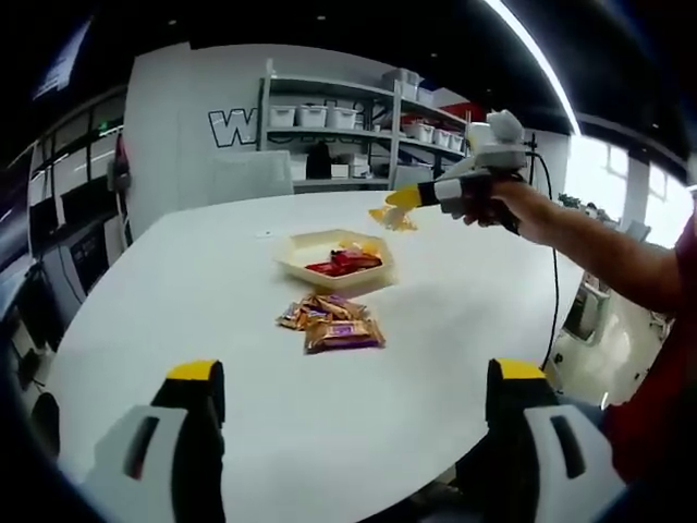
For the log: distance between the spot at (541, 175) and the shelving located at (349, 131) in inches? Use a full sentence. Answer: The actual distance between the spot at (541, 175) and the shelving located at (349, 131) is close to 176.0 inches.
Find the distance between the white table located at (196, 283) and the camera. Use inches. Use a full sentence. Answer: From the lens, the white table located at (196, 283) is about 13.4 inches away.
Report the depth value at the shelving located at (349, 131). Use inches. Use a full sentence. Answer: Relative to the camera, the shelving located at (349, 131) sits at a depth of 84.6 inches.
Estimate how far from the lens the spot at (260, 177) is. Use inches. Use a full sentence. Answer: In camera coordinates, the spot at (260, 177) has a depth of 42.9 inches.
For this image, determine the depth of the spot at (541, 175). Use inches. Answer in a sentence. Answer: The camera's distance to the spot at (541, 175) comes out to 141.5 inches.
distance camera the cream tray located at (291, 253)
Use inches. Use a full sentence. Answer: Measured from the camera, the cream tray located at (291, 253) is 17.2 inches away.
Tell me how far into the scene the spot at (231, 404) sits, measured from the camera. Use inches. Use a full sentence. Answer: Along the camera's viewing axis, the spot at (231, 404) is 6.4 inches out.
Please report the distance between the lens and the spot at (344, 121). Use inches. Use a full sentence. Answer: Measured from the camera, the spot at (344, 121) is 84.1 inches away.
